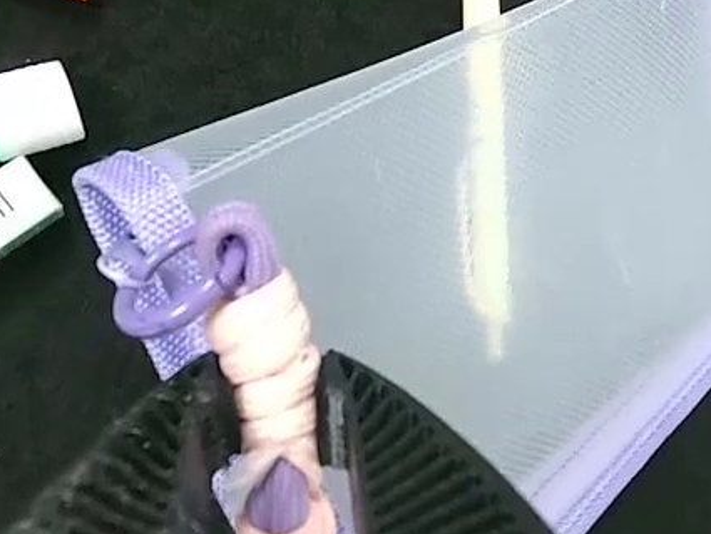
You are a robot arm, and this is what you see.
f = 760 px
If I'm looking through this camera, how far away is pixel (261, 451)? around 11.3 cm
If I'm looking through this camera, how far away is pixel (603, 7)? around 25.3 cm
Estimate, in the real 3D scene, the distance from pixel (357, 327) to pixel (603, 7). around 13.9 cm
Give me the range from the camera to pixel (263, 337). around 10.9 cm
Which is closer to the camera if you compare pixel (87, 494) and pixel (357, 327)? pixel (87, 494)
